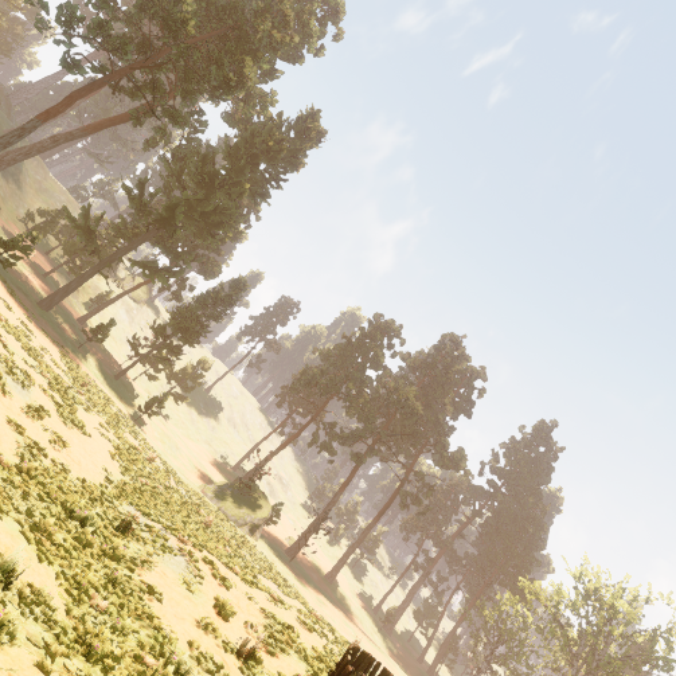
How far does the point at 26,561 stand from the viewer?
8.52m

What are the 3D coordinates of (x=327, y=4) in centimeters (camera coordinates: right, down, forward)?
(-106, -3682, 4597)

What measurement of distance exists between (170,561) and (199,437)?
54.6 meters

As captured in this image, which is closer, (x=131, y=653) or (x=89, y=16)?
(x=131, y=653)

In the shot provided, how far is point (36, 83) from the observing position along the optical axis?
7507 cm

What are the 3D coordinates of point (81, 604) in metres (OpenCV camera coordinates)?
(-4.89, 5.08, 8.80)

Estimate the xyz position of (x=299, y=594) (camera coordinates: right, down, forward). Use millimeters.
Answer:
(-2877, 19789, 34467)

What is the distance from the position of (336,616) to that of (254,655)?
3402 centimetres

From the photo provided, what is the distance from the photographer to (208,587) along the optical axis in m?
13.9

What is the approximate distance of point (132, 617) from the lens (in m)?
9.83

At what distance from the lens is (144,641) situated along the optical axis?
914cm

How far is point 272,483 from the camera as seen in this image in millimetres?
76777

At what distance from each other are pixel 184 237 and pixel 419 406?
32999 mm

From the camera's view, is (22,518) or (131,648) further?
(22,518)

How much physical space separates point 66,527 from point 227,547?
14.9 meters

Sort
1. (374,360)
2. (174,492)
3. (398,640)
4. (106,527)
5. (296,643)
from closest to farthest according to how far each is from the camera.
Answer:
1. (106,527)
2. (296,643)
3. (174,492)
4. (374,360)
5. (398,640)

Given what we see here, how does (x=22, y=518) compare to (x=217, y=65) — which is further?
(x=217, y=65)

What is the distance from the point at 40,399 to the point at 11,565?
12771mm

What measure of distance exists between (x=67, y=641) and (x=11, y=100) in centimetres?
9579

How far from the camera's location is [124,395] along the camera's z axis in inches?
1666

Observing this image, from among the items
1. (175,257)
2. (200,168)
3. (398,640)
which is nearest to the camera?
(200,168)

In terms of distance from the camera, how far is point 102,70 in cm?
2773

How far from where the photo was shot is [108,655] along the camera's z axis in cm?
788
